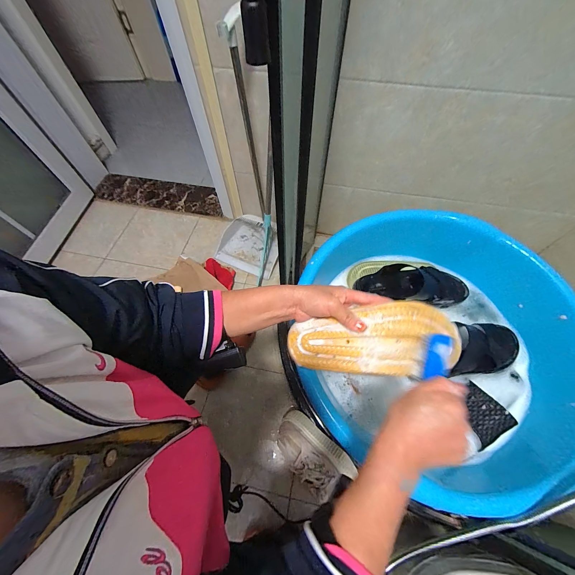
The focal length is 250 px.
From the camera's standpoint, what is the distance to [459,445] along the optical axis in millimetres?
272

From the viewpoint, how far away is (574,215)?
29.97 inches

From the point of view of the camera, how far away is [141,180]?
4.226 ft

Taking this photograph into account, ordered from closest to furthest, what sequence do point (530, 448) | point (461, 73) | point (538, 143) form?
point (530, 448) → point (461, 73) → point (538, 143)

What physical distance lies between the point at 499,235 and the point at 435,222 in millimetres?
137

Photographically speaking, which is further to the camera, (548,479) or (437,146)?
(437,146)

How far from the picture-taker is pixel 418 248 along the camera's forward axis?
68.0cm

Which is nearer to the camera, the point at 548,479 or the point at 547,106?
the point at 548,479

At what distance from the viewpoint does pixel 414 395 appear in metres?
0.296

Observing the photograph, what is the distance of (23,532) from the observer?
124 millimetres

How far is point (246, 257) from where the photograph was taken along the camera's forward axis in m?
1.044

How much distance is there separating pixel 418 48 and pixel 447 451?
0.748 m

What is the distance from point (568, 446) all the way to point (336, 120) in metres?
0.851

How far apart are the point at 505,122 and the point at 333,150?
428 millimetres

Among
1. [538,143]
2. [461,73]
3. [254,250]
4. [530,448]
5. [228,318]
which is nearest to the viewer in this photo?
[228,318]

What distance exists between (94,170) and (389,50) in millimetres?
1337

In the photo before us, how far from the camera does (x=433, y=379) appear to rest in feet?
1.009

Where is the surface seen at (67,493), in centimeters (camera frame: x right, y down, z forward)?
(-13.0, 12.2, 14.7)

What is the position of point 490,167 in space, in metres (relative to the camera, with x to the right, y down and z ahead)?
(0.592, -0.350, 0.725)

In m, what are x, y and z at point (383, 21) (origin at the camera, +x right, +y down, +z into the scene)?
(0.197, -0.547, 0.511)

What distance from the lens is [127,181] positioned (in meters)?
1.287

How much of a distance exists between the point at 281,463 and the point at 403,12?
1081 mm

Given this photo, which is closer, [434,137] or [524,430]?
[524,430]
